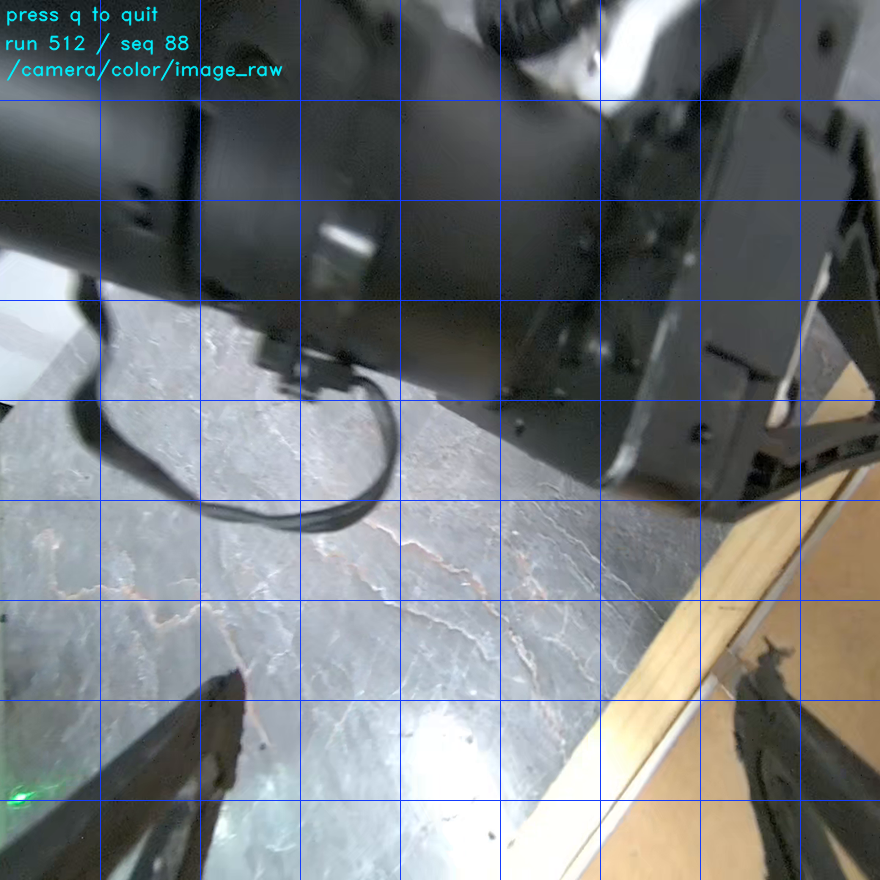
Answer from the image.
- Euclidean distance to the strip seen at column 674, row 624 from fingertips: 0.069 m
